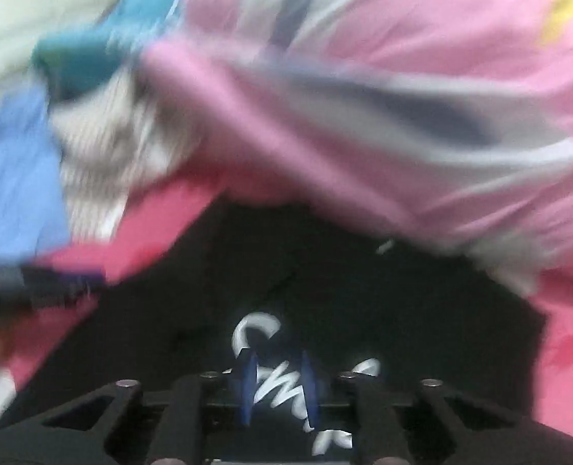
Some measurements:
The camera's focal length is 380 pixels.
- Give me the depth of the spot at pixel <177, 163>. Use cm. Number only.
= 49.4
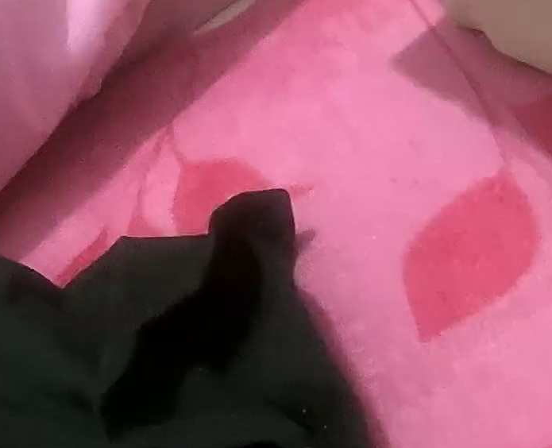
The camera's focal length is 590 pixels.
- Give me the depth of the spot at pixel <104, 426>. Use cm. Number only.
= 13.5
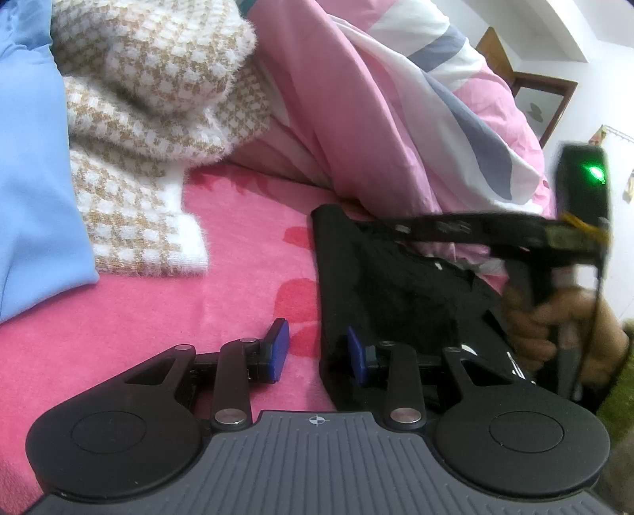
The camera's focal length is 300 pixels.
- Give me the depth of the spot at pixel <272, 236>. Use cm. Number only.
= 21.7
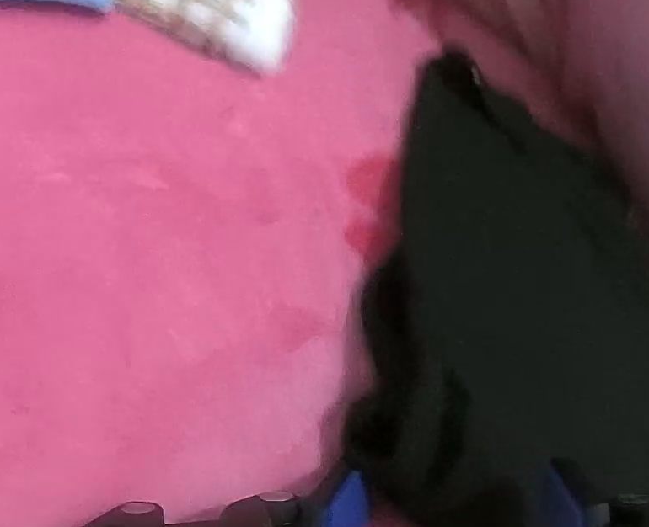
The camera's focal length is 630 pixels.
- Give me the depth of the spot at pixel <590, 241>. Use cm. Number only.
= 26.7
